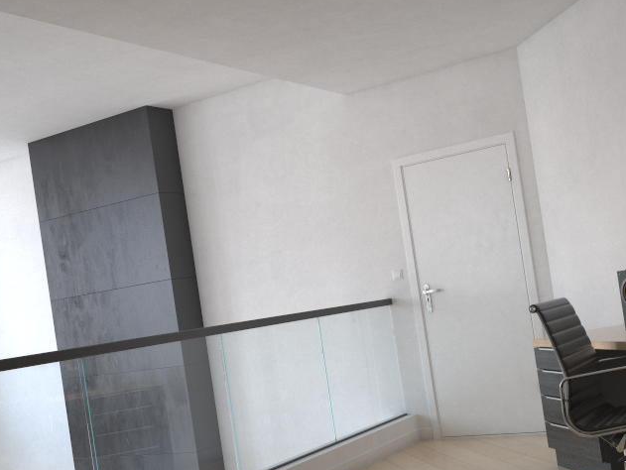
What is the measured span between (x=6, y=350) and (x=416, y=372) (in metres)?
4.66

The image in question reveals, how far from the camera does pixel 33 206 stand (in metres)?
8.86

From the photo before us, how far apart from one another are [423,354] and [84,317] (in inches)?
128

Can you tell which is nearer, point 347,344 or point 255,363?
point 255,363

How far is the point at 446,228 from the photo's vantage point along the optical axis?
641cm

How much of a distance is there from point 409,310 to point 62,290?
11.2 ft

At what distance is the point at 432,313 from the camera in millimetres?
6484

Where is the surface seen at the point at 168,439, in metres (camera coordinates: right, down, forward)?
(-0.74, 1.05, 4.52)

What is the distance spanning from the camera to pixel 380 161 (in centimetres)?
672

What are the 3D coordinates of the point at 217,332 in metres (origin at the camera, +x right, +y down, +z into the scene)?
(-0.53, 0.55, 4.95)

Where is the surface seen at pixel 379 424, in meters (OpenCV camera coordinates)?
(0.48, 1.37, 6.25)

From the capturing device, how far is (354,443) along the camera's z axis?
5.79 m

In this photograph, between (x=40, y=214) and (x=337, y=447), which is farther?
(x=40, y=214)

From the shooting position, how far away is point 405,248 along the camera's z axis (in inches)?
260

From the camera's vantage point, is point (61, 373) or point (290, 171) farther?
point (290, 171)

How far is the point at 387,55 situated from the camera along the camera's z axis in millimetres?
5881

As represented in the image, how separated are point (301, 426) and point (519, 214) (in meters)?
2.12

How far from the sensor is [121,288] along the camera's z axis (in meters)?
7.79

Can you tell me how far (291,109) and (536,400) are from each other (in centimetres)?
299

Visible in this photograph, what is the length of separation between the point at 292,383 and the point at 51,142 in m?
3.95

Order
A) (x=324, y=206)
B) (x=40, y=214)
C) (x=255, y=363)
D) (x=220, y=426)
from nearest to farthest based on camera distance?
(x=220, y=426), (x=255, y=363), (x=324, y=206), (x=40, y=214)

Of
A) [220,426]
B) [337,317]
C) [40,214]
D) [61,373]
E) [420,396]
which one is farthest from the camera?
[40,214]

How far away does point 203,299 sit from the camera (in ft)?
25.2
